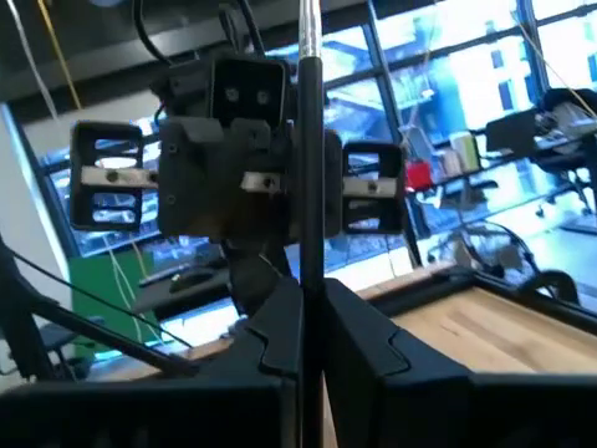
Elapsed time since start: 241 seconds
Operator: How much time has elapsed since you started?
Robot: 241 seconds have elapsed since the start.
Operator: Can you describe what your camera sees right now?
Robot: I see an indoor workspace, tilted in my view, with large windows letting in bright light. A black mechanical assembly hangs in the middle, behind a thin upright rod with a dark lower part and a shiny silver upper part. There is a wooden surface with a black frame to the right, and desks and chairs in the background.
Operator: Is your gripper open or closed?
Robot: My gripper is closed, with its fingers together around a thin dark rod.
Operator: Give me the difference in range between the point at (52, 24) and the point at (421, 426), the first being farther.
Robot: 3.0m
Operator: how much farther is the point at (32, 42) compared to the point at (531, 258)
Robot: 0.8m
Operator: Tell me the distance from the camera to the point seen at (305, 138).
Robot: 0.1m
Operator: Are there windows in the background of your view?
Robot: Yes, large ones.
